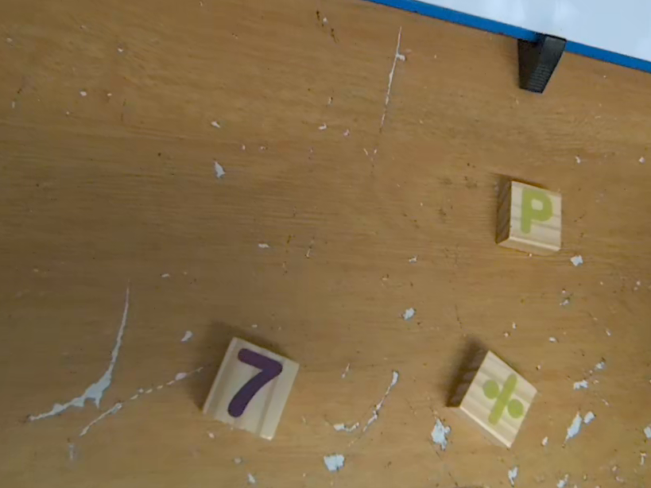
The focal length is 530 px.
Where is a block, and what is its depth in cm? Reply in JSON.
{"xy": [252, 382], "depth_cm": 21.2}
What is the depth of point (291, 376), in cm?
21.8
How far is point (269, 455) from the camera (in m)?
0.221
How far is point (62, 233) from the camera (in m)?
0.216
